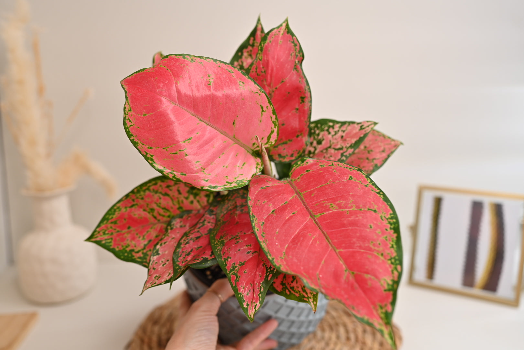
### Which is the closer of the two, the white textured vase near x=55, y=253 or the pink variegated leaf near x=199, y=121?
pink variegated leaf

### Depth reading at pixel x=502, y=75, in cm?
68.6

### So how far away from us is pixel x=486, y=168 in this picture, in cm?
74.0

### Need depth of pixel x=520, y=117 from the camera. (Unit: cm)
70.0

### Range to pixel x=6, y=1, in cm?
74.2

